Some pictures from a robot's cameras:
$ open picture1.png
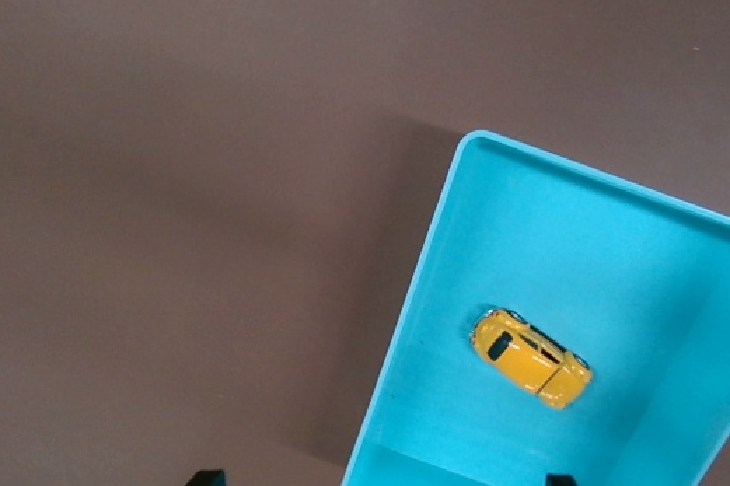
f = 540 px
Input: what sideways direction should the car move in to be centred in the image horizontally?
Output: left
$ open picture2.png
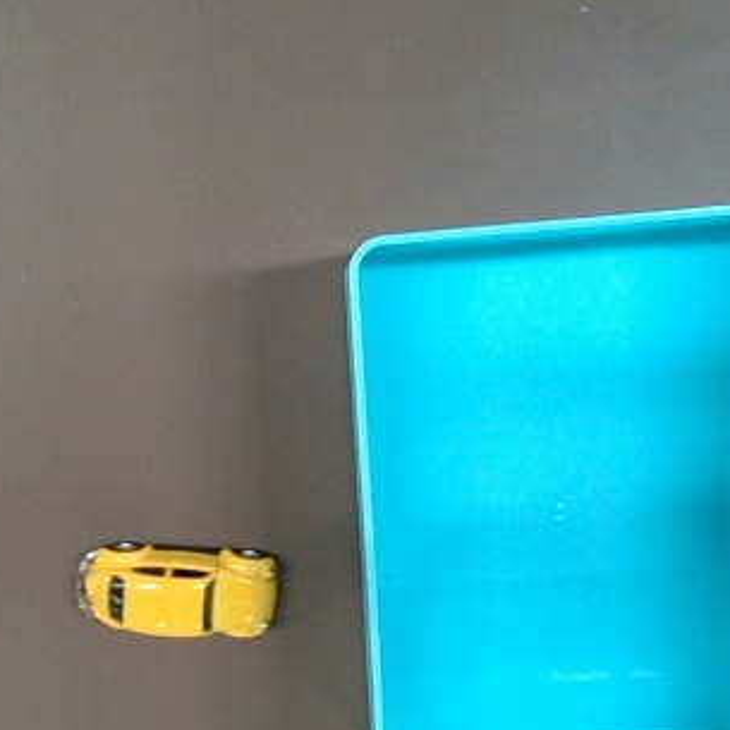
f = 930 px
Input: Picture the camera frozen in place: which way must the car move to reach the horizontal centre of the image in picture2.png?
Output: right
